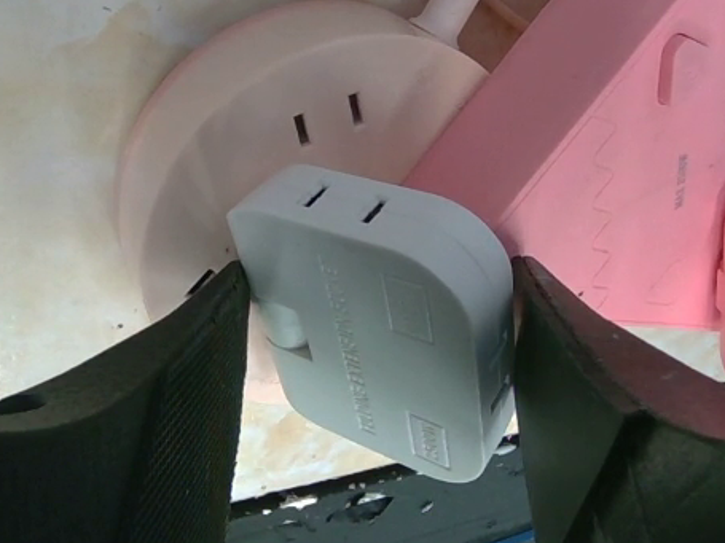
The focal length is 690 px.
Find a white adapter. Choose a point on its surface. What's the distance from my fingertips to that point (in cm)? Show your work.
Where the fingertips would meet: at (384, 274), depth ≈ 14.9 cm
White adapter: at (380, 276), depth ≈ 11.6 cm
Forward = object depth - fingertip depth = 11.6 - 14.9 = -3.3 cm
Right of the fingertips ≈ -0.1 cm
Down from the fingertips ≈ -0.4 cm
Total distance = sqrt(forward^2 + right^2 + down^2) = sqrt((-3.3)^2 + (-0.1)^2 + (-0.4)^2) = 3.3 cm
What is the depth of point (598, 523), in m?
0.085
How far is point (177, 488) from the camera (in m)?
0.087
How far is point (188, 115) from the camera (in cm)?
13.6
